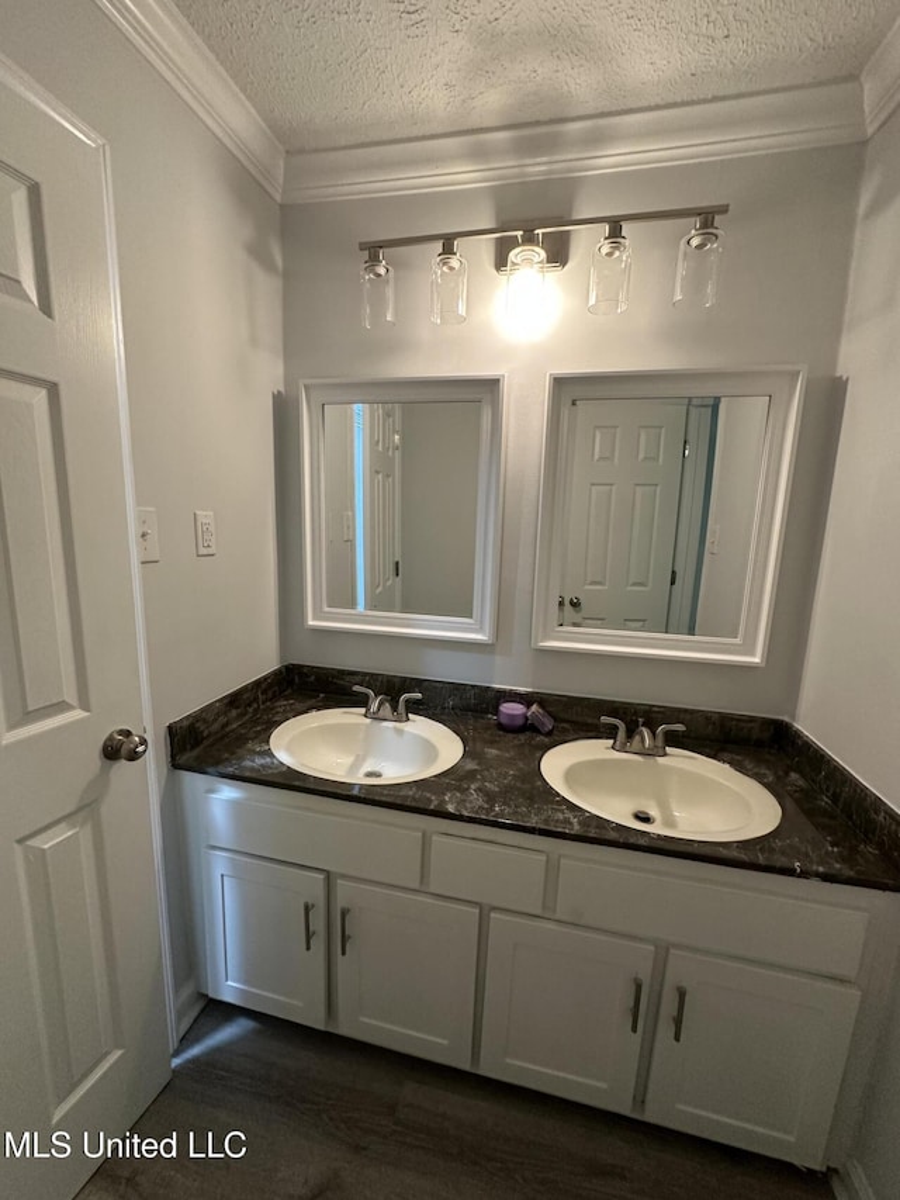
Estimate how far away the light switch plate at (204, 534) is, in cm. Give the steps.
Opposite edges: (204, 511), (206, 557)
Real span ≈ 11.8 cm
Apparent span = √((206 − 204)² + (557 − 511)²) = 46 px
Focal length ≈ 500 px
Depth = focal length × real span ÷ apparent span = 500 × 11.8 ÷ 46 = 128.3 cm
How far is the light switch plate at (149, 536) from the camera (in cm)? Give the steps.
Opposite edges: (145, 507), (149, 563)
Real span ≈ 12.6 cm
Apparent span = √((149 − 145)² + (563 − 507)²) = 56 px
Depth = focal length × real span ÷ apparent span = 500 × 12.6 ÷ 56 = 112.5 cm
